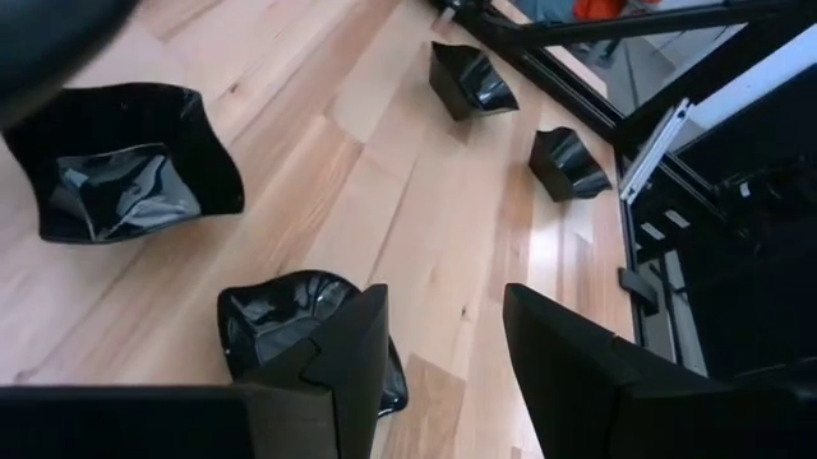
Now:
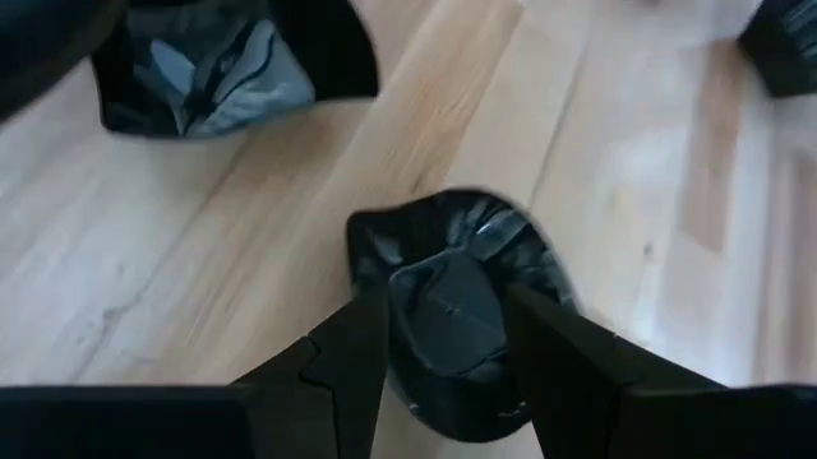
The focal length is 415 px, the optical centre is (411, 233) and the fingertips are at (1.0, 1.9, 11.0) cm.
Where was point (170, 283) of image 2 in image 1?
[75, 349]
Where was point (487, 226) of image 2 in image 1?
[322, 295]
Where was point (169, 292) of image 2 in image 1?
[73, 356]
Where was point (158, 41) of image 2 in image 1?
[78, 173]
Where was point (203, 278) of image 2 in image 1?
[103, 344]
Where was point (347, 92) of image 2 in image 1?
[222, 209]
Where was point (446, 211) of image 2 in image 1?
[291, 285]
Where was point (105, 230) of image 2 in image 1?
[25, 311]
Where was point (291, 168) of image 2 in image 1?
[180, 261]
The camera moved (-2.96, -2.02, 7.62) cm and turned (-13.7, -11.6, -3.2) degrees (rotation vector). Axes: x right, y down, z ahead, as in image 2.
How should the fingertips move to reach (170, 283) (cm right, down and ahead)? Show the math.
Match in image 1: (75, 349)
Lens distortion: small
With the camera's turn undone = (75, 349) rotated by (13.7, 11.6, 3.2) degrees = (201, 225)
Shift in y = 225 - 283 = -58 px
Pixels from centre = 225 - 233 = -8 px
Depth = (focal length · move down - pixels from centre · move ahead) / shift = (415 · (-2.02) - (-8) · 7.62) / (-58) = (-838.3 - (-60.96)) / (-58) = -777.34 / (-58) = 13.4 cm
Right of the camera = (x - centre x) · depth / focal length = (170 - 411) · 13.4 / 415 = -7.8 cm
Down from the camera = (y - centre y) · depth / focal length = (283 - 233) · 13.4 / 415 = 1.6 cm
From the fingertips = (right, down, depth) - fingertips = (-7.8, 1.6, 13.4) - (1.0, 1.9, 11.0) = (-8.8, -0.3, 2.4) cm
Between the fingers? no
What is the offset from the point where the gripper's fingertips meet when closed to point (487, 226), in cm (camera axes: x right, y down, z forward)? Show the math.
Match in image 1: (322, 295)
Lens distortion: small
With the camera's turn undone = (322, 295) rotated by (13.7, 11.6, 3.2) degrees = (407, 192)
Shift in x = 407 - 487 = -80 px
Pixels from centre = 407 - 411 = -4 px
Depth = (focal length · move right - pixels from centre · move ahead) / shift = (415 · (-2.96) - (-4) · 7.62) / (-80) = (-1228.4 - (-30.48)) / (-80) = -1197.92 / (-80) = 15.0 cm
Right of the camera = (x - centre x) · depth / focal length = (487 - 411) · 15.0 / 415 = 2.7 cm
Down from the camera = (y - centre y) · depth / focal length = (226 - 233) · 15.0 / 415 = -0.3 cm
From the fingertips = (right, down, depth) - fingertips = (2.7, -0.3, 15.0) - (1.0, 1.9, 11.0) = (1.7, -2.2, 4.0) cm
Between the fingers? no
